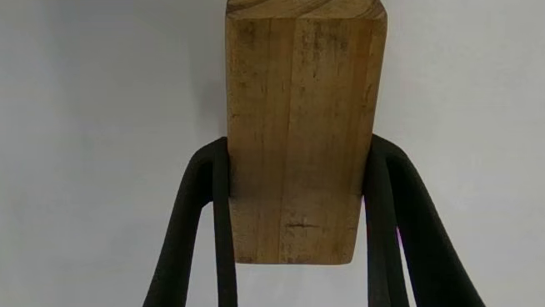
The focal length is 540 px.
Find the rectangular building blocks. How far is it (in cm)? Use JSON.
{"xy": [301, 118], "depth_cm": 12.8}
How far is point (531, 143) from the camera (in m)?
0.211
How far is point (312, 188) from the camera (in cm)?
13.8
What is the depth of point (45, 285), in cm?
21.6
